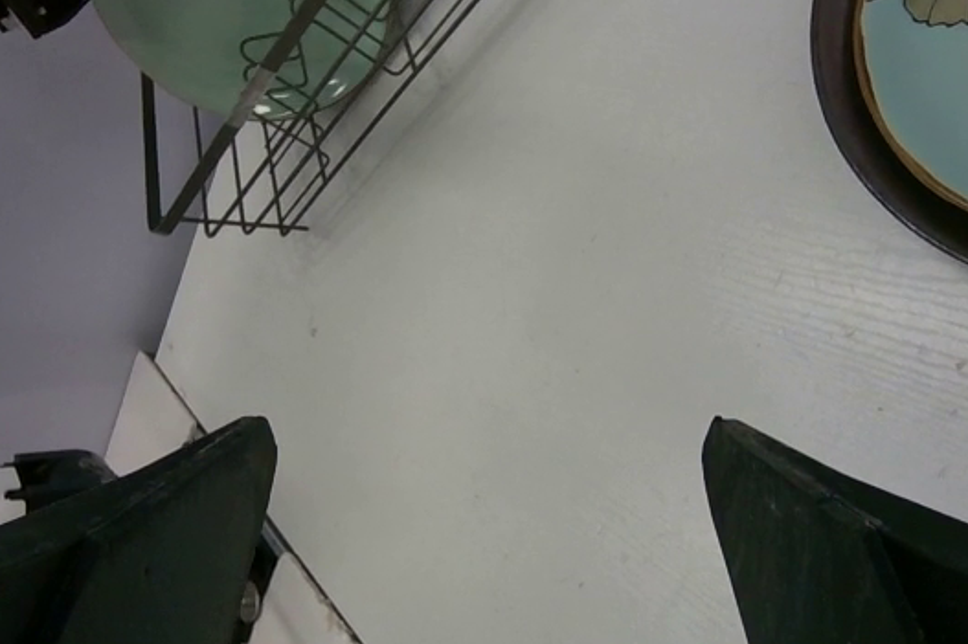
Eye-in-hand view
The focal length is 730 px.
<question>Does the dark-rimmed plate at (x=858, y=133) need to be pushed right or left to be horizontally centred in the photo?</question>
<answer>left</answer>
<question>In the camera image, which side of the rack at (x=381, y=41) is the gripper on: left or right?</question>
<answer>right</answer>
<question>Thinking about the dark-rimmed plate at (x=858, y=133), would the rack at (x=381, y=41) need to go farther away from the camera or closer to the camera to end up in the same spot?</question>
<answer>closer</answer>
